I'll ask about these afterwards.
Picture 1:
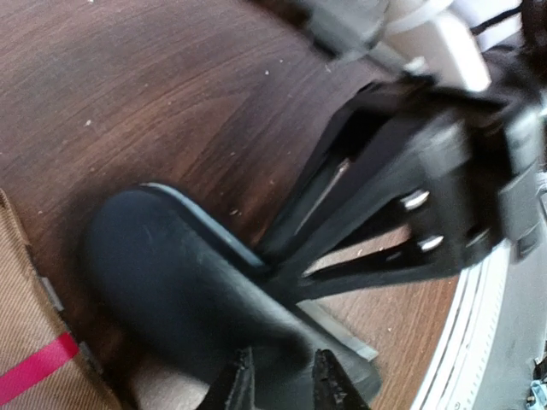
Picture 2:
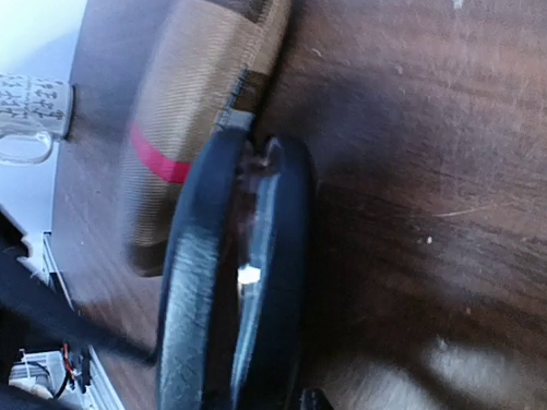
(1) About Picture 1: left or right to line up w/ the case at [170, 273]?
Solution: Left
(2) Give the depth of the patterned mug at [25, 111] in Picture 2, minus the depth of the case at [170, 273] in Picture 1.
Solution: 11 inches
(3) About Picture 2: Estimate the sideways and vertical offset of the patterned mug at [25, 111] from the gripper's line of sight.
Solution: 11 inches left, 2 inches up
